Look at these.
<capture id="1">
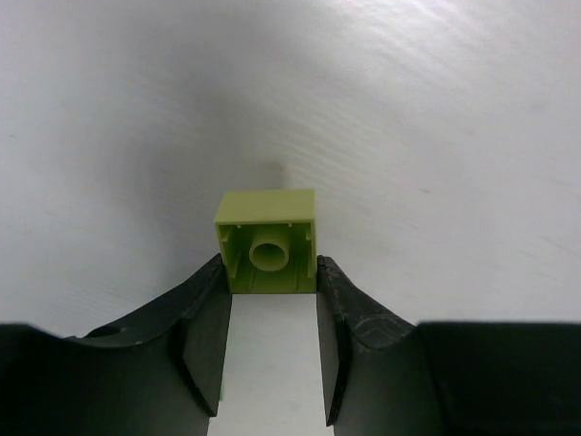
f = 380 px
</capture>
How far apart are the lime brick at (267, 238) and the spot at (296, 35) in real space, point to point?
6.9 cm
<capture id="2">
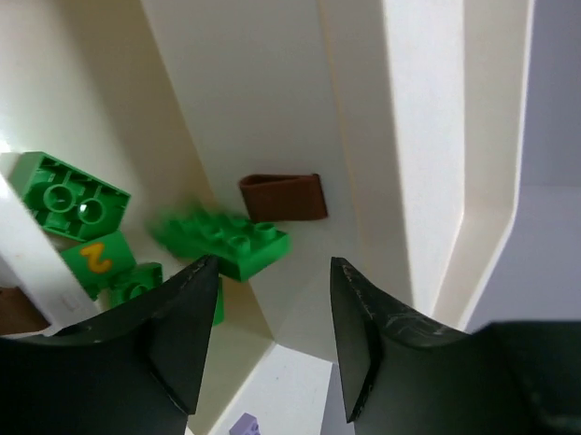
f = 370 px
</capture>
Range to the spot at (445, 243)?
26.1 cm
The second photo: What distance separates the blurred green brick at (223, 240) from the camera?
16.2 cm
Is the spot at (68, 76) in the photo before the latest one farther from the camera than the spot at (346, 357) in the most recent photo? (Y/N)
Y
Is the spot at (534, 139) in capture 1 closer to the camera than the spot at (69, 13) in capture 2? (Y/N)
Y
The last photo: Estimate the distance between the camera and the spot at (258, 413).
49.5 cm
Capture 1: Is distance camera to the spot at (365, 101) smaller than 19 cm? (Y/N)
Y
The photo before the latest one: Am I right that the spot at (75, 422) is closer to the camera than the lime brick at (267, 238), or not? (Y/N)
Y
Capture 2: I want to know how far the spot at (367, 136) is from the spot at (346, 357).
7.0 cm
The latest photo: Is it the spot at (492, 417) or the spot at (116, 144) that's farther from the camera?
the spot at (116, 144)
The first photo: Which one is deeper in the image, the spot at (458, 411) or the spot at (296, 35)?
the spot at (296, 35)
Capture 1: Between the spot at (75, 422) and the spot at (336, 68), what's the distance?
12.4 cm
